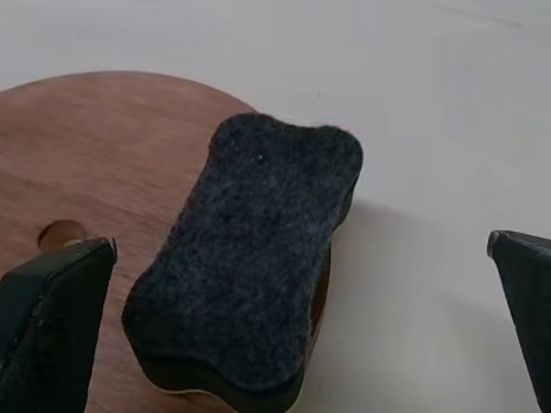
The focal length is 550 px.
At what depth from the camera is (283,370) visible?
102mm

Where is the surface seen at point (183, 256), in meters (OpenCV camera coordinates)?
(-0.020, 0.010, 0.116)

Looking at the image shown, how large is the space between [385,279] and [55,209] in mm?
92

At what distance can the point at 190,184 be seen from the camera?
15.6 cm

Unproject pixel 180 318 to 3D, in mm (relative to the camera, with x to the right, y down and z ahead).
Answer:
(-19, 22, 107)

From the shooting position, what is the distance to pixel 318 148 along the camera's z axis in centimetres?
13.7

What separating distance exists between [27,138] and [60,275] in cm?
10.7

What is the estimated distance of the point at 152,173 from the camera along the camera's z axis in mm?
158

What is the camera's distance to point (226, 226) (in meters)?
0.12

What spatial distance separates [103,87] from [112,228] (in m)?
0.06

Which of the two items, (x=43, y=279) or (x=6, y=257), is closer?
(x=43, y=279)

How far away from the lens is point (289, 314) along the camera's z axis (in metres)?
0.11

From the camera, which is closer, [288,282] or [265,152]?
[288,282]

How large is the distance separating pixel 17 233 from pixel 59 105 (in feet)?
0.17

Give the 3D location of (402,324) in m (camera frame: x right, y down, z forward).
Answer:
(0.032, 0.030, 0.140)

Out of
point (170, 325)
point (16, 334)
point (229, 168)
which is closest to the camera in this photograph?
point (16, 334)

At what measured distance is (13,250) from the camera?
140 millimetres

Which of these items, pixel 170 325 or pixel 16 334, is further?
pixel 170 325

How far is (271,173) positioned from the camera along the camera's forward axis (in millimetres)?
131

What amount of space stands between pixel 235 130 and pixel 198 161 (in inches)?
1.00

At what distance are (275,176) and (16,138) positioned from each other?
0.293ft

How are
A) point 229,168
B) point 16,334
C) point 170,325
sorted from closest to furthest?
point 16,334, point 170,325, point 229,168

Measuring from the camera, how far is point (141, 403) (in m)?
0.12
